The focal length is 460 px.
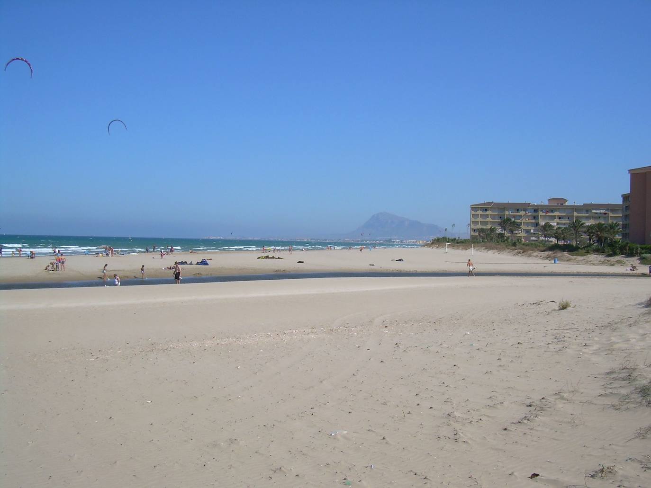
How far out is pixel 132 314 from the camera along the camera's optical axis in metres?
14.2

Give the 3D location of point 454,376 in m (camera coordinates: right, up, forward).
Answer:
(1.95, -2.00, 6.95)

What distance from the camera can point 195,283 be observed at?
26.8 m

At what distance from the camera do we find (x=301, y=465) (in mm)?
4594

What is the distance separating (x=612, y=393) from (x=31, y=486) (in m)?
6.41

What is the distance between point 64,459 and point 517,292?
18312 mm

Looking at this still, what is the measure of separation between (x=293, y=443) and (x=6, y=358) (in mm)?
7259

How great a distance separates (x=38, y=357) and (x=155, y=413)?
4.59m

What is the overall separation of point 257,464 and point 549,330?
24.7 ft

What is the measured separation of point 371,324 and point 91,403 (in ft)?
24.1

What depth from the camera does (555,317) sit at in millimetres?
11469

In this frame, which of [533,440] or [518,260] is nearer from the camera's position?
[533,440]

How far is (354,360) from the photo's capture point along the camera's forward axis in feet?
27.4

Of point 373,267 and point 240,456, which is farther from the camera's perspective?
point 373,267

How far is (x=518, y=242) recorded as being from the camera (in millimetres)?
67812

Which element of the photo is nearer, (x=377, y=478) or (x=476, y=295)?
(x=377, y=478)

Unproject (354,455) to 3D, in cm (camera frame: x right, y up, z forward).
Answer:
(30, -217, 473)

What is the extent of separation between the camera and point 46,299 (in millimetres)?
17906

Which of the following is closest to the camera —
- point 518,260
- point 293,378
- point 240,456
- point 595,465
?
point 595,465

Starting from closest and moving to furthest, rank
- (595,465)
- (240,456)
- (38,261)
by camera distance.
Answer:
(595,465)
(240,456)
(38,261)

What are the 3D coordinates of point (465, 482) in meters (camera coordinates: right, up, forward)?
(1.23, -2.09, 4.03)

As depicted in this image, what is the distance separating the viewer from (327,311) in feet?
48.8

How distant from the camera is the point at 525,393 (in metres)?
5.98
